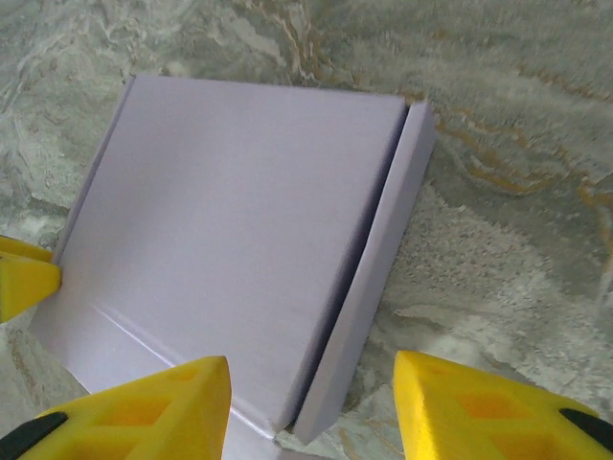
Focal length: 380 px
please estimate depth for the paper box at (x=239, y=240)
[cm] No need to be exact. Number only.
18
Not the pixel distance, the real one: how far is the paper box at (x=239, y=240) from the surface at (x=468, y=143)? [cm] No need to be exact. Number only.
12
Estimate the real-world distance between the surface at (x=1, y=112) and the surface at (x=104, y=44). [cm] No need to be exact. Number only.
18
